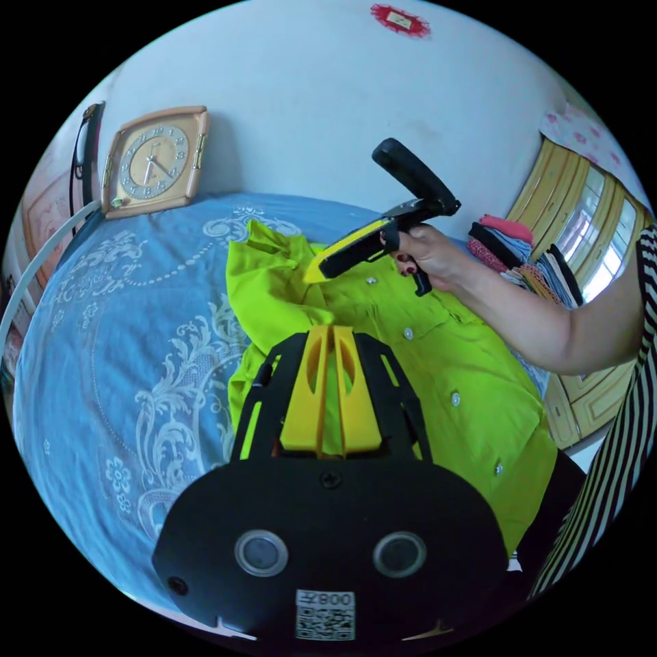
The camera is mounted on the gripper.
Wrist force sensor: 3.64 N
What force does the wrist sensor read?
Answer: 3.64 N
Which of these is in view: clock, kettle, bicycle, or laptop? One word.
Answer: Clock
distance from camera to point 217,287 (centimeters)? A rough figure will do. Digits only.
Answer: 28
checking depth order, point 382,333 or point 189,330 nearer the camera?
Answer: point 189,330
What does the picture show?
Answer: A fisheye view of a bright yellow-green shirt on a blue patterned cloth, with a person holding a hand-held gripper over it and a clock standing behind.
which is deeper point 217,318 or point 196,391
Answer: point 217,318
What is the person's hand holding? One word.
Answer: Gripper
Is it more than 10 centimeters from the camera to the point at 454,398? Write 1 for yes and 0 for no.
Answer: 1
